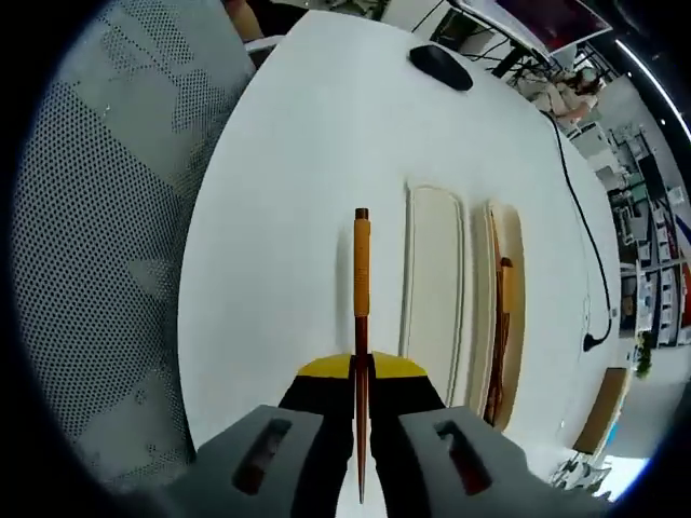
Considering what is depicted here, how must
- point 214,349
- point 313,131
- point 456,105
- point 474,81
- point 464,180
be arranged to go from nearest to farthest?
1. point 214,349
2. point 313,131
3. point 464,180
4. point 456,105
5. point 474,81

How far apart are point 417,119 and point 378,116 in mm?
46

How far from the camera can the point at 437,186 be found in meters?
0.195

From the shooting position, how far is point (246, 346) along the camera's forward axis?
0.437 ft

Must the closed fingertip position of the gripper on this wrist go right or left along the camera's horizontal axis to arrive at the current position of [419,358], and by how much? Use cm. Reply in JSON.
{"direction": "right", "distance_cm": 3.8}

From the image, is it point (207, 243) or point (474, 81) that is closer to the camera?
point (207, 243)

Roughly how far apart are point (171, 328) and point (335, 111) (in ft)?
0.816

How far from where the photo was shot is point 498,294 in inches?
7.22

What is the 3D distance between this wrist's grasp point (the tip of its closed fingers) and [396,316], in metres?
0.040

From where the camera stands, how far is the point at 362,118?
0.621ft

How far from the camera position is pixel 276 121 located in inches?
6.61

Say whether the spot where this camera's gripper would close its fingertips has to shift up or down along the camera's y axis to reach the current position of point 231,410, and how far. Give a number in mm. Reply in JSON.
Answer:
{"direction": "down", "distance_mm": 63}

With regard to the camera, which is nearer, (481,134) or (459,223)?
(459,223)

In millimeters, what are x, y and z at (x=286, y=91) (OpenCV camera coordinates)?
(-69, -157, 176)

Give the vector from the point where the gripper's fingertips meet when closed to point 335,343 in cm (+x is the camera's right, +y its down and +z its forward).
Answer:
(-2.7, 0.9, 2.1)

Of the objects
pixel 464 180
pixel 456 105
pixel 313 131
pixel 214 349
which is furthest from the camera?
pixel 456 105

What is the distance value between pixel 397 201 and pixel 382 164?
0.116ft

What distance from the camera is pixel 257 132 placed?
0.162 meters

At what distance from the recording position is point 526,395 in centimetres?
18.3

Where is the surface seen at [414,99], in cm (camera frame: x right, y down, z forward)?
(6.5, -17.3, 21.4)

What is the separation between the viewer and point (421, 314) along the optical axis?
0.550 feet

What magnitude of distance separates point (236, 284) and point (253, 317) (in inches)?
1.00

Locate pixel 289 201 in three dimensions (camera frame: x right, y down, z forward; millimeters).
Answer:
(-49, -37, 159)

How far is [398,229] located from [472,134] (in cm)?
17.5

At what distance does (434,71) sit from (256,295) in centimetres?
33.6

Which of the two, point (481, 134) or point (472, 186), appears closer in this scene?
point (472, 186)

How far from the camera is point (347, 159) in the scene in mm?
177
